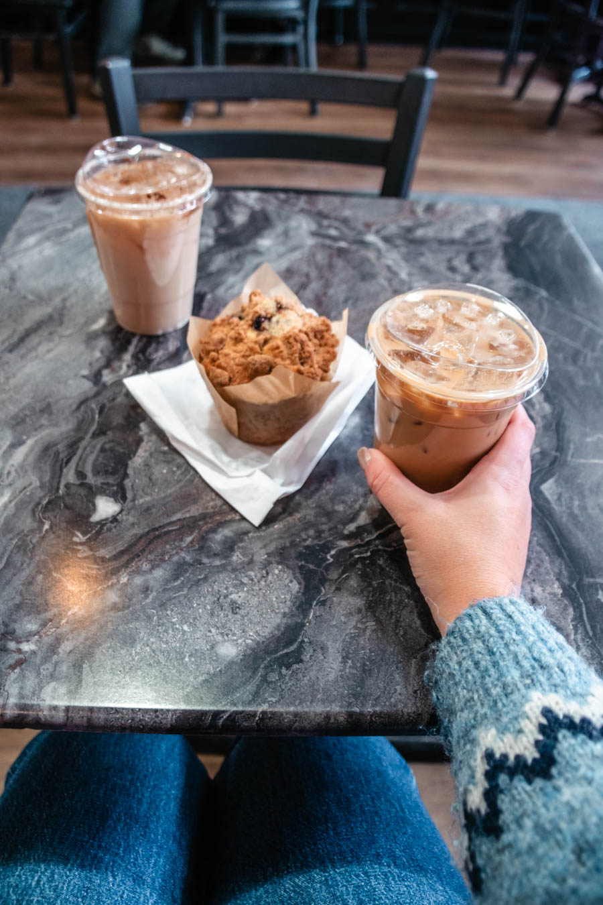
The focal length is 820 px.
Tell me the distance from the viewpoint to the blueberry muffin located at (266, 342). In inches, please. Reply in plain English. -> The depth is 21.2 inches.
Between the iced coffee cup located at (450, 377) and the blueberry muffin located at (266, 342), how far is it, in inches? Reply in plain English. -> My estimate is 5.2 inches.
How far is the point at (575, 745) from where the picture was taken, in inches? Reply in plain English. -> Roughly 14.8 inches from the viewpoint.
Estimate how far the point at (218, 670) lies from the point at (327, 655) in the physical scene. In inches, please. Reply in plain English. -> That's roughly 2.3 inches.
How far away does the iced coffee cup located at (450, 377) sit from the point where this was shot, in inches? Reply in plain English. -> Roughly 18.4 inches from the viewpoint.
Looking at this photo, what's the depth of the point at (218, 670), in inches? Reply in plain English. -> Roughly 17.0 inches from the viewpoint.
Determine the distance from the point at (575, 745) to the point at (163, 213). In inches, please. Reply in plain English. -> Around 16.7 inches.
